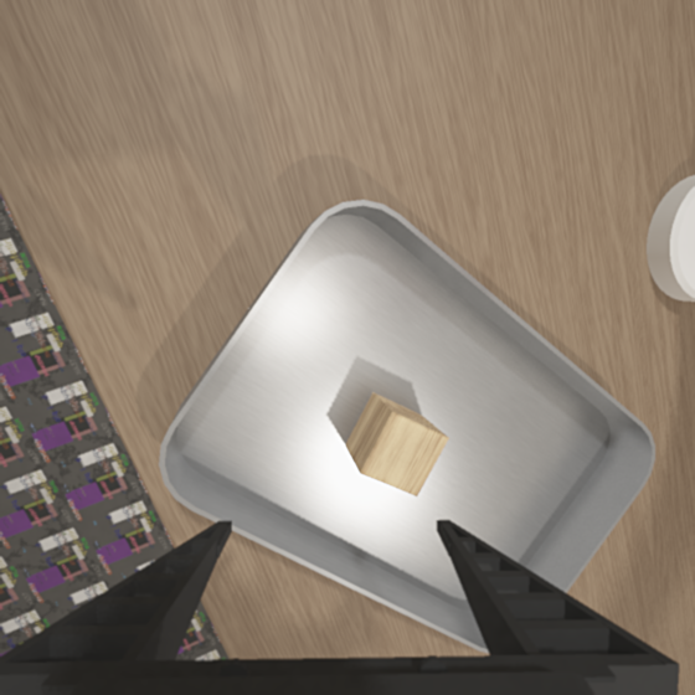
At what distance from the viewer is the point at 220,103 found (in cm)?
21.6

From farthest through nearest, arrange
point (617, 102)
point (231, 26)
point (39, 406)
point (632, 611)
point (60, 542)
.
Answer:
point (60, 542)
point (39, 406)
point (632, 611)
point (617, 102)
point (231, 26)

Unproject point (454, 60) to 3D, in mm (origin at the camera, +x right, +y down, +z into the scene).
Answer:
(62, -166, 240)

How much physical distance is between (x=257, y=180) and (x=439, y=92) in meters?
0.119

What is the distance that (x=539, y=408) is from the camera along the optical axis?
0.962 feet

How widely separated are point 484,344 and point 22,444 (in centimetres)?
124.6

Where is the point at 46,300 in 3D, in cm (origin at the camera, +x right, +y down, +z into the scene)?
(-74.2, -11.5, 102.0)

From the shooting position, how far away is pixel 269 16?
0.214 metres

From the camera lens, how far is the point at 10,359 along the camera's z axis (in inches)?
40.37

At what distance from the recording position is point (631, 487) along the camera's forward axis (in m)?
0.287

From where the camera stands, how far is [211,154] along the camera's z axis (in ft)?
0.721

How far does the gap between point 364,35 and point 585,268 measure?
202 mm

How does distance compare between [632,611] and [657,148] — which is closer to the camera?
[657,148]

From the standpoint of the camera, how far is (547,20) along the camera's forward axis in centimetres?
24.8

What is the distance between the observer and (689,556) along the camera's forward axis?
0.361m

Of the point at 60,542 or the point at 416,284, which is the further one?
the point at 60,542

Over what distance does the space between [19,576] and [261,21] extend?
1.472m
